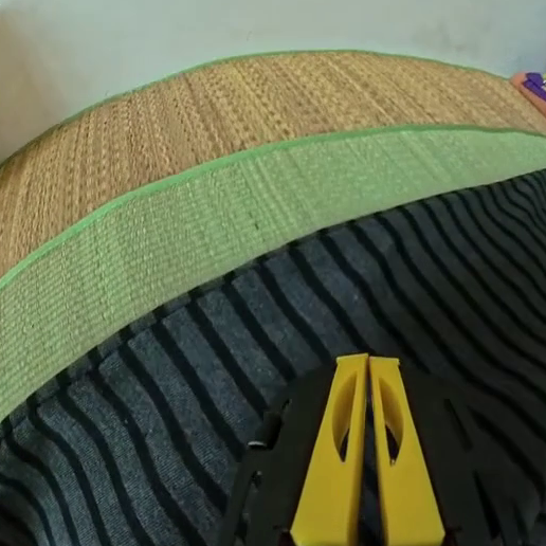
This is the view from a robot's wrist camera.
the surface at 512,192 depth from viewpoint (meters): 0.260
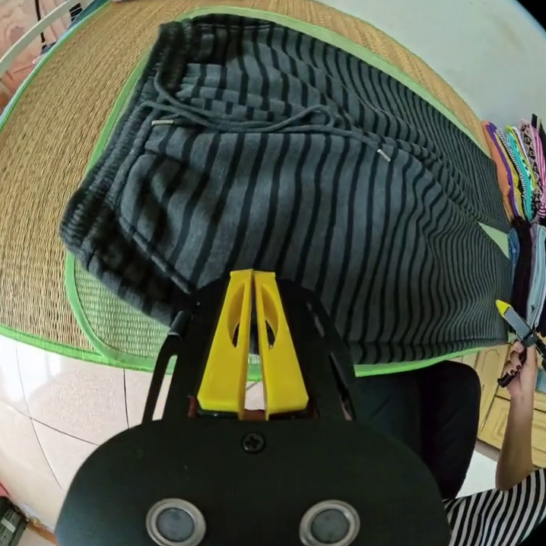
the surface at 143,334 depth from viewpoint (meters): 0.173
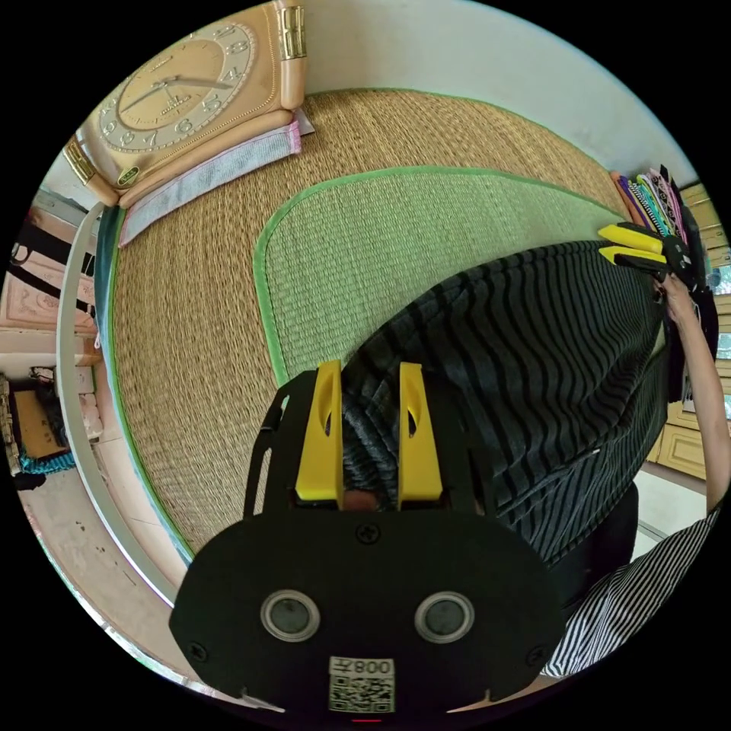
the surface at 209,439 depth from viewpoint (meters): 0.172
